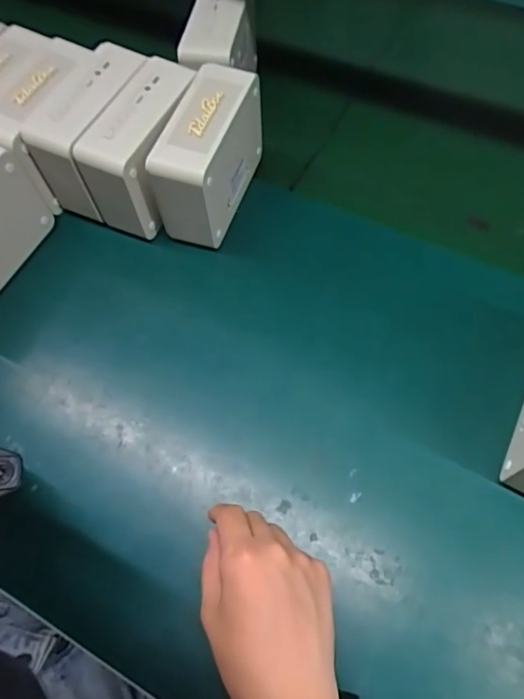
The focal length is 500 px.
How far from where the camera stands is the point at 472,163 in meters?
0.555

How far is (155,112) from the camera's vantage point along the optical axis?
444 millimetres

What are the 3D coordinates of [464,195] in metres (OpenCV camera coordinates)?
(0.226, -0.171, 0.554)

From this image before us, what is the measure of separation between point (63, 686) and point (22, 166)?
44.0 cm

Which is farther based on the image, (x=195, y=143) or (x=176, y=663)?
(x=195, y=143)

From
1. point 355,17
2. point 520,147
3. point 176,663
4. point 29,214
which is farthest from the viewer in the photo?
point 355,17

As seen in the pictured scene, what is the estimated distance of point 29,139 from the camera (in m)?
0.439

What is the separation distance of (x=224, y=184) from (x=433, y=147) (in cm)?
25.4

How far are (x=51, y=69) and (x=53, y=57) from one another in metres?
0.016

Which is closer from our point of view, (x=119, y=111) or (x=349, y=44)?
(x=119, y=111)

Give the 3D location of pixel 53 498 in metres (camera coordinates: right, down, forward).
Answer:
(-0.170, 0.121, 0.405)

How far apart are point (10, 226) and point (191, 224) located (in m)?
0.168

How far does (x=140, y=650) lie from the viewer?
34.9 cm

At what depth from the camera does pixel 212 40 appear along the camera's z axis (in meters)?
0.498

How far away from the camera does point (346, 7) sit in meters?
0.707

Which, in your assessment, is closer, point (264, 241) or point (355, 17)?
point (264, 241)

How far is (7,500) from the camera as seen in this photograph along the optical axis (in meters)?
0.397

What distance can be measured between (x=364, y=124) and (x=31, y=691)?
635 mm

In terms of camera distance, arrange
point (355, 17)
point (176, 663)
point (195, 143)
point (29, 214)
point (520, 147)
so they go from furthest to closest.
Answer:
point (355, 17)
point (520, 147)
point (29, 214)
point (195, 143)
point (176, 663)

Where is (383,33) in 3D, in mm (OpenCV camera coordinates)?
(171, -446, 704)

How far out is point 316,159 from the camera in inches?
21.89

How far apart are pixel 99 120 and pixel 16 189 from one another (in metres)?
0.101

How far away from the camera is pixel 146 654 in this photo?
347 millimetres
